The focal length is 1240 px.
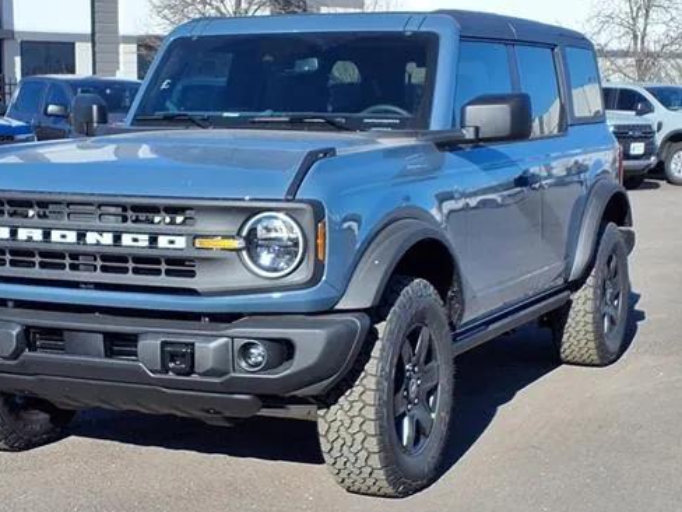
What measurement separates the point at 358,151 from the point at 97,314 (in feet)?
3.97

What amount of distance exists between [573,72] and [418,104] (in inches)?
85.2

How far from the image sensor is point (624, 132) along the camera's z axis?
20.2m

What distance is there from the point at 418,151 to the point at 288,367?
4.31 feet

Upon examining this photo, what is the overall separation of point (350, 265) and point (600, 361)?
3286 mm

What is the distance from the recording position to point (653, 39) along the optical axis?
146 ft

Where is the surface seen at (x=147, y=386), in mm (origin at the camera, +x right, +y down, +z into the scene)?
(-709, 479, 4545)

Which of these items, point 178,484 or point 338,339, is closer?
point 338,339

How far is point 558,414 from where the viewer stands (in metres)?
6.45

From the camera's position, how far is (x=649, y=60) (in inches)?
1615

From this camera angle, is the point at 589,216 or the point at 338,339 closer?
the point at 338,339

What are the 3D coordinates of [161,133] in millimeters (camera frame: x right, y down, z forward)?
(-835, -569, 5761)

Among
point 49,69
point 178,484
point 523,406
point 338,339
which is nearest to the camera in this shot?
point 338,339

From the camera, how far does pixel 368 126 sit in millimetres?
5699

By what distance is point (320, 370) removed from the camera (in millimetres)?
4419

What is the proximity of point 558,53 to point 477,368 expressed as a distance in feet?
6.34

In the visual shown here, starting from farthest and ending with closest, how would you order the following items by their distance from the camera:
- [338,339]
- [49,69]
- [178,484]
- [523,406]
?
[49,69]
[523,406]
[178,484]
[338,339]

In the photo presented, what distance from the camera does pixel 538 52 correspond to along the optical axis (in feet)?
23.3

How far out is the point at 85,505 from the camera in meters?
5.05

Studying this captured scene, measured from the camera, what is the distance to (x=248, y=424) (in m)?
6.24

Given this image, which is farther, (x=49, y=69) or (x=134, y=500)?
(x=49, y=69)

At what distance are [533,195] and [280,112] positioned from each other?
1415mm

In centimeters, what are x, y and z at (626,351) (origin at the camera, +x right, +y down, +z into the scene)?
(182, 61, 799)
